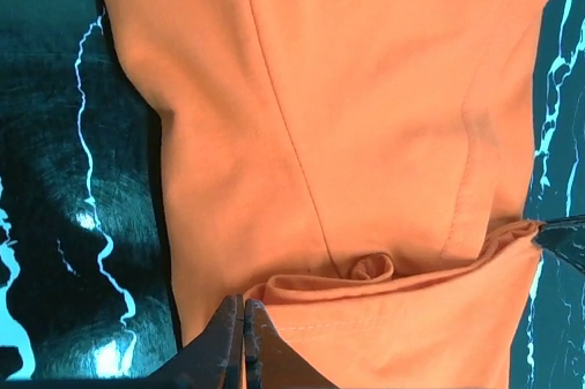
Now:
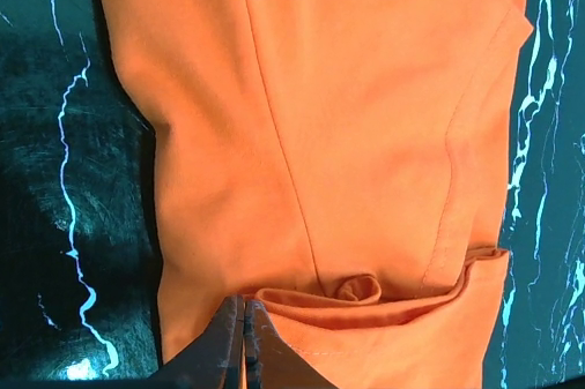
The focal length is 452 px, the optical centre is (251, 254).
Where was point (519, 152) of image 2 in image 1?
[548, 117]
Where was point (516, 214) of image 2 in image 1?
[544, 182]
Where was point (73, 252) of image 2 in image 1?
[90, 199]
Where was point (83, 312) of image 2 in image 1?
[101, 259]
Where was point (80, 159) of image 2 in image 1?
[96, 108]
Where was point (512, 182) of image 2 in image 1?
[540, 149]
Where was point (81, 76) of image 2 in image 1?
[97, 24]
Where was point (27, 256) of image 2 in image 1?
[46, 201]
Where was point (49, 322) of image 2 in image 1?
[68, 268]
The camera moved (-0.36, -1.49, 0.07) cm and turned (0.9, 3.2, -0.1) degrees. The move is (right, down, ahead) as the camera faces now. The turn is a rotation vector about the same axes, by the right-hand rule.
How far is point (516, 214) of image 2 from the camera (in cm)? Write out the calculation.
In image 1: (544, 182)
Lens distortion: small
With the camera's turn undone = (544, 182) rotated by (-0.9, -3.2, 0.1) degrees = (509, 192)
Parallax in y = 192 - 214 = -22 px
Pixels from centre = 192 - 254 = -62 px
Depth = (focal length * move down - pixels from centre * move ahead) / parallax = (452 * (-1.49) - (-62) * 0.07) / (-22) = (-673.48 - (-4.34)) / (-22) = -669.14 / (-22) = 30.4 cm
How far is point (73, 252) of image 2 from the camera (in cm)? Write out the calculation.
In image 1: (90, 199)
Lens distortion: small
With the camera's turn undone = (90, 199) rotated by (-0.9, -3.2, 0.1) degrees = (61, 205)
Parallax in y = 205 - 252 = -47 px
Pixels from centre = 205 - 254 = -49 px
Depth = (focal length * move down - pixels from centre * move ahead) / parallax = (452 * (-1.49) - (-49) * 0.07) / (-47) = (-673.48 - (-3.43)) / (-47) = -670.05 / (-47) = 14.3 cm
